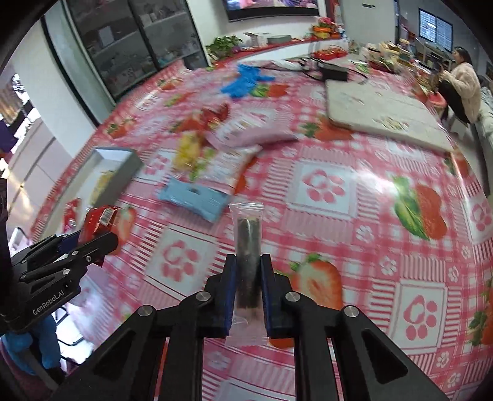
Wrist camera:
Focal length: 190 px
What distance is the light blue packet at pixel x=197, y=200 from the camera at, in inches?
It's roughly 7.8 in from the lens.

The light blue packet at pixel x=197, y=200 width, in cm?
Close to 3.2 cm.

